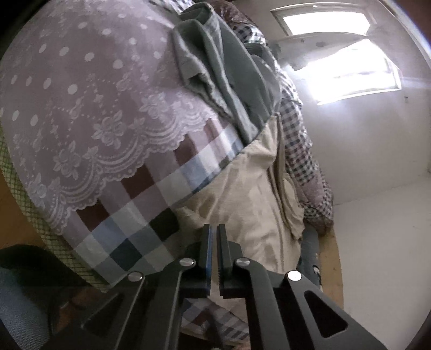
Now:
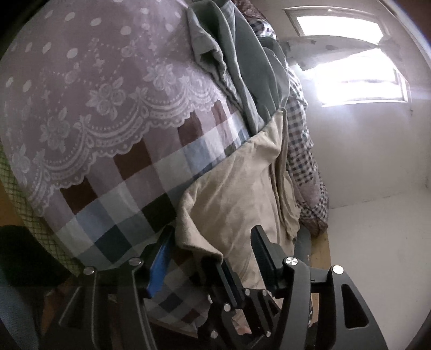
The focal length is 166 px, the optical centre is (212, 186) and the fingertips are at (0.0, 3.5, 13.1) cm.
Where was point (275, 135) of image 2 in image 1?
[269, 141]
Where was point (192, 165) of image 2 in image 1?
[190, 182]
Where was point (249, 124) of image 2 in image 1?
[242, 135]
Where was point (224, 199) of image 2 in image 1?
[222, 209]
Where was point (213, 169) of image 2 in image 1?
[209, 183]
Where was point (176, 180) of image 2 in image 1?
[177, 196]
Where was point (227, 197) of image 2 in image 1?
[225, 207]
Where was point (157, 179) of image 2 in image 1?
[160, 196]
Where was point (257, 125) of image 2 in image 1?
[250, 134]
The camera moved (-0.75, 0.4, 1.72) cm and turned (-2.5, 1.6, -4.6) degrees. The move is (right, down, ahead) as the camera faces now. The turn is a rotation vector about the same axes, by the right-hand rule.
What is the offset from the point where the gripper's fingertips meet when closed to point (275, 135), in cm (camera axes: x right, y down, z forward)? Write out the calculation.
Match in image 1: (269, 141)
Lens distortion: small
Without the rotation = (269, 141) rotated by (2.5, -1.6, 4.6) degrees = (268, 138)
Shift in x = 268 − 275 = -7 px, too small to triangulate
Depth ≈ 28.0 cm
Right of the camera ≈ 11.7 cm
Down from the camera ≈ -9.5 cm
Offset = (right, down, depth) − fingertips = (11.7, -9.5, 28.0) − (0.0, 3.5, 13.1) = (11.7, -13.0, 14.9) cm
If I closed now, would that point be between the fingertips? no
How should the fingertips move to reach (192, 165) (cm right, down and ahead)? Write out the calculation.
Match in image 1: (190, 182)
Lens distortion: small
Without the rotation = (190, 182) rotated by (2.5, -1.6, 4.6) degrees = (186, 173)
Shift in y = 173 − 165 = 8 px, too small to triangulate
Depth ≈ 12.6 cm
Right of the camera = (x − centre x) × depth ÷ focal length = (192 − 212) × 12.6 ÷ 166 = -1.5 cm
Down from the camera = (y − centre y) × depth ÷ focal length = (165 − 186) × 12.6 ÷ 166 = -1.6 cm
Offset = (right, down, depth) − fingertips = (-1.5, -1.6, 12.6) − (0.0, 3.5, 13.1) = (-1.5, -5.1, -0.5) cm
If I closed now, would that point be between the fingertips? no
